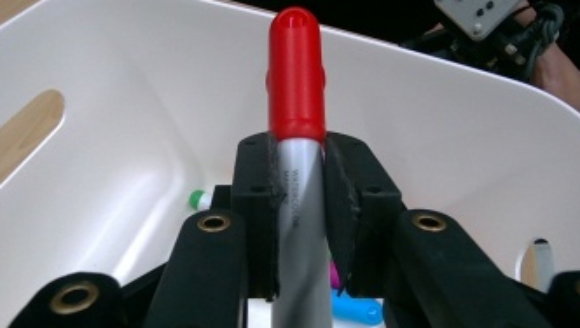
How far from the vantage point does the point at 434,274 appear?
62 mm

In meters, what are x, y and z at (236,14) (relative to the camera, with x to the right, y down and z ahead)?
(-0.026, -0.073, 0.188)

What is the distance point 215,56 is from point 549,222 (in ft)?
0.595

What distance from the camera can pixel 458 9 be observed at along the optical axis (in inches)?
10.93

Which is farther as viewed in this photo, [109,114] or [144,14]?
[109,114]

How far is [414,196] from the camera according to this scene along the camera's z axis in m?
0.234

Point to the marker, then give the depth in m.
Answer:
[296,145], 0.111 m

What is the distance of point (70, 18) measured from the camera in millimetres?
189

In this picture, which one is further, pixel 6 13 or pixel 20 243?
pixel 6 13

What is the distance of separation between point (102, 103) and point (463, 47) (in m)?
0.263

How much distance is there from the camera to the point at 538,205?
17.7 centimetres

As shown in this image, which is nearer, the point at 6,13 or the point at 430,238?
the point at 430,238

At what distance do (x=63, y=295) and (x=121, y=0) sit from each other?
0.180m

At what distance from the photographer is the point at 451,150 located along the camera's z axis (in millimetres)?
204

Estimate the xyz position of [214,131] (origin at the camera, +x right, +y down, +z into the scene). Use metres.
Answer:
(-0.051, -0.021, 0.252)

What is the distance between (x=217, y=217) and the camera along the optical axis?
0.256 ft

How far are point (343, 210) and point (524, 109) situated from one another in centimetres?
13.0

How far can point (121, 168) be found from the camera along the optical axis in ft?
0.841

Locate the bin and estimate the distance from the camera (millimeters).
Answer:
[465, 145], 198 millimeters
